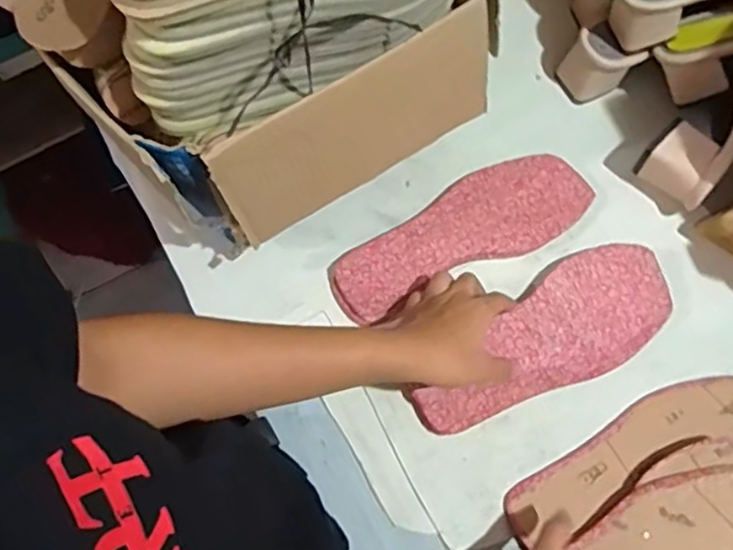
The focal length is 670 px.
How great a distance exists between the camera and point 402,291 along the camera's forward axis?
1.925 feet

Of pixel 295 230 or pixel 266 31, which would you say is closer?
pixel 266 31

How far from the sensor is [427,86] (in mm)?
508

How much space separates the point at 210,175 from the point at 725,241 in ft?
1.453

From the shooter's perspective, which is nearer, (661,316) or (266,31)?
(266,31)

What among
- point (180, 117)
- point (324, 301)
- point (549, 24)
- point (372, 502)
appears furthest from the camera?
point (549, 24)

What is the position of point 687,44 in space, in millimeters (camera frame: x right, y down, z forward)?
(285, -205, 603)

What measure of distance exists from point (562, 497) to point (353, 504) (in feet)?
0.554

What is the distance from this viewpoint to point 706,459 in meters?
0.529

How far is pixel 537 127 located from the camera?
0.656 metres

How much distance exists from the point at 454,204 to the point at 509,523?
10.80 inches

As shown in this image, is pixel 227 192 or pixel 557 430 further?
pixel 557 430

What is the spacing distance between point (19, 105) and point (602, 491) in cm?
106.7

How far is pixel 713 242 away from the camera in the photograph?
0.600m

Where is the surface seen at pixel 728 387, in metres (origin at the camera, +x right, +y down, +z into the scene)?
(0.308, 0.096, 0.581)

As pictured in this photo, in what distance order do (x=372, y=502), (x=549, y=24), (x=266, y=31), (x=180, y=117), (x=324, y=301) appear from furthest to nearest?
(x=549, y=24)
(x=324, y=301)
(x=372, y=502)
(x=180, y=117)
(x=266, y=31)

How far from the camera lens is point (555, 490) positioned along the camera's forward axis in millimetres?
552

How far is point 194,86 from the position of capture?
440 millimetres

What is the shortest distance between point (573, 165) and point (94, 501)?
0.550 meters

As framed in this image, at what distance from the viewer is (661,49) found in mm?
607

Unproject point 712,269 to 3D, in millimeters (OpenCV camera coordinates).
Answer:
(317, -6, 625)

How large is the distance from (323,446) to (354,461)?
2.9 centimetres

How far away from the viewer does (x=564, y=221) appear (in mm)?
614
